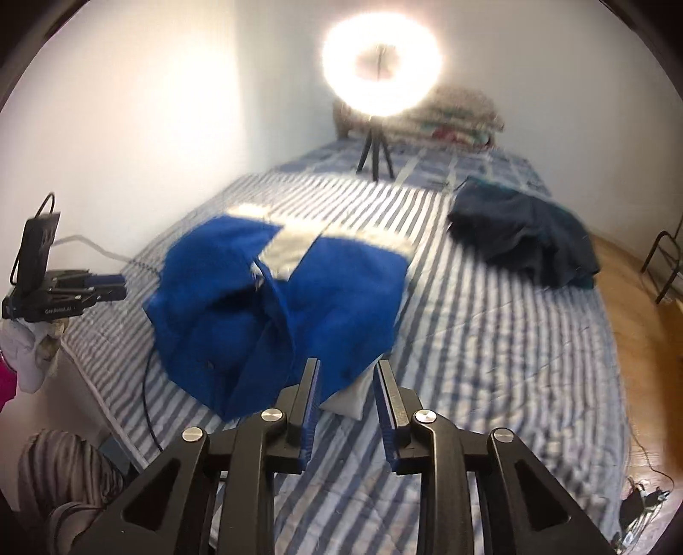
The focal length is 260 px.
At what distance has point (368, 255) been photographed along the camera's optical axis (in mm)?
290

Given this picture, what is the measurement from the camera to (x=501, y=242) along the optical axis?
362 mm

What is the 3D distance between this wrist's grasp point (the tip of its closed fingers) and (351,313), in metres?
0.117

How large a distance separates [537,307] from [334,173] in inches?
25.46

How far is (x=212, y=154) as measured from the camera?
58.8 centimetres

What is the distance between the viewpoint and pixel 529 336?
0.911ft

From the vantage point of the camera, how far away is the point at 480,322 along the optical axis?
30.2cm

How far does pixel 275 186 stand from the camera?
0.647 meters

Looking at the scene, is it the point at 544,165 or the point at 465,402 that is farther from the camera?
the point at 544,165

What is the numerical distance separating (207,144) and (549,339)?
84.6 cm

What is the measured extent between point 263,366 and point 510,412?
25.4 cm

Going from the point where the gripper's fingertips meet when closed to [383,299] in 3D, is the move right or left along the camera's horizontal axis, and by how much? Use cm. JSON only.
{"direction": "right", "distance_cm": 3.8}

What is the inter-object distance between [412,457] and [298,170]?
853 mm

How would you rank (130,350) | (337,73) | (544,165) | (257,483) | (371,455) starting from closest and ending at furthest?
(257,483) → (371,455) → (130,350) → (337,73) → (544,165)

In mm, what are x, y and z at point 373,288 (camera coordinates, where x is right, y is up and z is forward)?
(31, 9, 263)

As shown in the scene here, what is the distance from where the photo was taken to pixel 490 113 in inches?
29.38

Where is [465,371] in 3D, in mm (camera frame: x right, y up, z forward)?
(135, -82, 259)

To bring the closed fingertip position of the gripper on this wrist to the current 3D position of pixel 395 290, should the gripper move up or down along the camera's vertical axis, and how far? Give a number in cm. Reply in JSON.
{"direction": "up", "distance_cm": 4.3}

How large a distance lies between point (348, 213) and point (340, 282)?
295 mm

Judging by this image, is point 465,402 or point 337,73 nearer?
point 465,402

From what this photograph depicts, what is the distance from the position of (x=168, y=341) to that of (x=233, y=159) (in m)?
0.637

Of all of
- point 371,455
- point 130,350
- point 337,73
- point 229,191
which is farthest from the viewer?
point 229,191

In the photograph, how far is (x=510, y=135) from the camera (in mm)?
1156

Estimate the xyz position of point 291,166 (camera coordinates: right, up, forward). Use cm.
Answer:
(-17.8, 45.0, 81.9)

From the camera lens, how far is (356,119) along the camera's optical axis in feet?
3.356

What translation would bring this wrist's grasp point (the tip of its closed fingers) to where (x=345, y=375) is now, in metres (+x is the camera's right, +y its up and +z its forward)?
(0.001, -0.035, 0.104)

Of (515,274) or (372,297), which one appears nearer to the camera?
(372,297)
